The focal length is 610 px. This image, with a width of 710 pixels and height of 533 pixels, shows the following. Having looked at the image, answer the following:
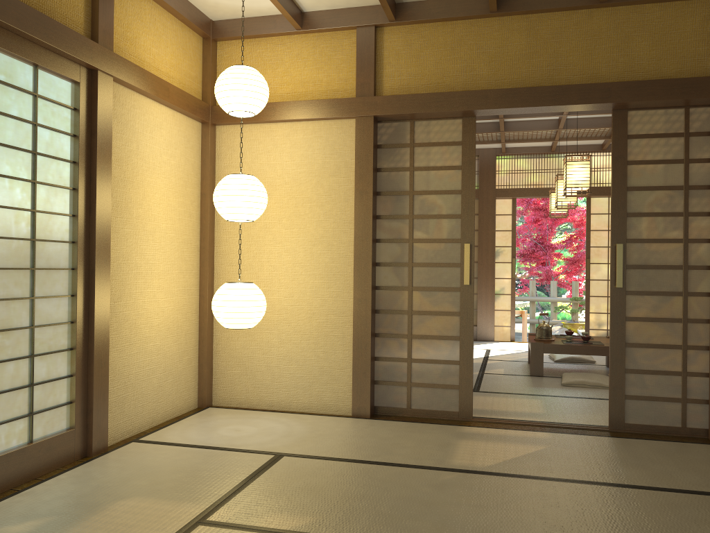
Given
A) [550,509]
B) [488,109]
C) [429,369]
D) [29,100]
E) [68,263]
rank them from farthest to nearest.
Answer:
[429,369] > [488,109] > [68,263] > [29,100] > [550,509]

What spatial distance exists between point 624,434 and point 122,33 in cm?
420

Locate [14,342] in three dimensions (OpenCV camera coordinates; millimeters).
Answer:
(-1696, 379, 3067)

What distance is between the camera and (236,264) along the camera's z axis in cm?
486

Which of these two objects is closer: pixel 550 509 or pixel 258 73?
pixel 550 509

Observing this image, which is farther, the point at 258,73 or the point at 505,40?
the point at 505,40

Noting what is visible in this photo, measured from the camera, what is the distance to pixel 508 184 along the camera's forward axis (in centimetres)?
954

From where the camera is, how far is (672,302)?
419 cm

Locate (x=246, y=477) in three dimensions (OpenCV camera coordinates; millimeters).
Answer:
(-565, 1096, 3203)

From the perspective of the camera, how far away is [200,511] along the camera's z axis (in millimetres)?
2740

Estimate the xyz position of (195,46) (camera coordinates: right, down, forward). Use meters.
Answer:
(-1.22, -1.69, 4.73)

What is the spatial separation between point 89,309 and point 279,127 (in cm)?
204

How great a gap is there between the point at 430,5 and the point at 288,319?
99.7 inches

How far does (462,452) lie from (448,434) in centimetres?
42

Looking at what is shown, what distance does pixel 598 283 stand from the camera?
9312 millimetres

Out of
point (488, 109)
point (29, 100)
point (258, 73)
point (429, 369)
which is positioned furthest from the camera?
point (429, 369)

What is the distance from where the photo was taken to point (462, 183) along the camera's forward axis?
454 cm

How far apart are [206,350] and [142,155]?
1.59 m

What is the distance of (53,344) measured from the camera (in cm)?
333

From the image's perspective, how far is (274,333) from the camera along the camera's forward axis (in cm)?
477

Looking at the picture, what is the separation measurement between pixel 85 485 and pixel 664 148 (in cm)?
411

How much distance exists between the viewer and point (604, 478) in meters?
3.25

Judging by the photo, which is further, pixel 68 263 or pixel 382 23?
pixel 382 23
